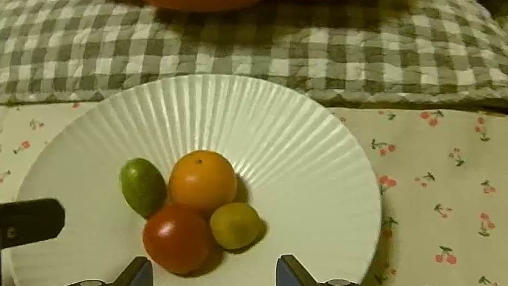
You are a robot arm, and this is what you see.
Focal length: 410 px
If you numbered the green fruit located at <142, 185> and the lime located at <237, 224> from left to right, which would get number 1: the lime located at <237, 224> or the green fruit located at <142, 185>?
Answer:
the green fruit
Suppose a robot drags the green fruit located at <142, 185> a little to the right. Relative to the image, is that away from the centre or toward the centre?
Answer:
toward the centre
